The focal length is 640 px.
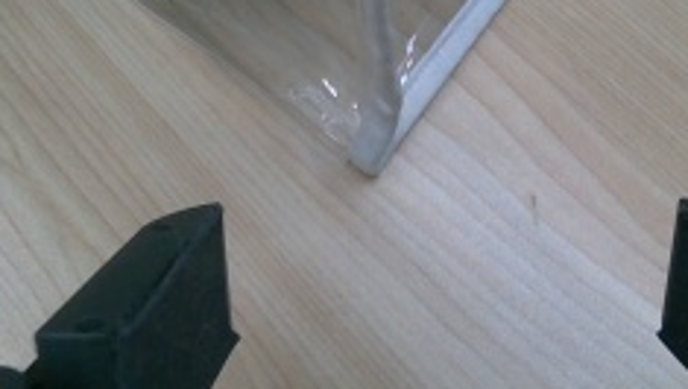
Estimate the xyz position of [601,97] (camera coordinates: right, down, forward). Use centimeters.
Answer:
(8.6, -3.2, 20.4)

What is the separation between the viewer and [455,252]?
0.179 meters

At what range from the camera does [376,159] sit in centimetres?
17.8

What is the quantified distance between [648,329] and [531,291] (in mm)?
36

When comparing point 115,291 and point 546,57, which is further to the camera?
point 546,57

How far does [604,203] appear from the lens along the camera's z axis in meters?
0.189

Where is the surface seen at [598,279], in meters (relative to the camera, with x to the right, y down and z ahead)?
(0.075, 0.025, 0.180)

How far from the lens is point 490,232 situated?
18.2 centimetres

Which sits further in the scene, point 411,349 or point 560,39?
point 560,39

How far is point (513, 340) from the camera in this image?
0.171m

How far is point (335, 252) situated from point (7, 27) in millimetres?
116

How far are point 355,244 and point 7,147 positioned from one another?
0.098m

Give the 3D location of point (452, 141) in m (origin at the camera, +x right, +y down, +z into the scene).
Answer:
(0.033, -0.016, 0.192)

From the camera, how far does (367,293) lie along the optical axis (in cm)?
17.2

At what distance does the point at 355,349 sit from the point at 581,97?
110mm

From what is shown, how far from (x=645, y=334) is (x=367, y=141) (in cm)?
9.7

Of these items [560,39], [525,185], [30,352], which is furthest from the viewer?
[560,39]

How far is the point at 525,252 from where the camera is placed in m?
0.181

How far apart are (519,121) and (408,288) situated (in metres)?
0.066

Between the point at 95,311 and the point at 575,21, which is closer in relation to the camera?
the point at 95,311

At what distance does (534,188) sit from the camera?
18.9cm

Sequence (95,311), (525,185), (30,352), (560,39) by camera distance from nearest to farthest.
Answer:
(95,311) < (30,352) < (525,185) < (560,39)

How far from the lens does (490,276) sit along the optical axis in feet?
0.581
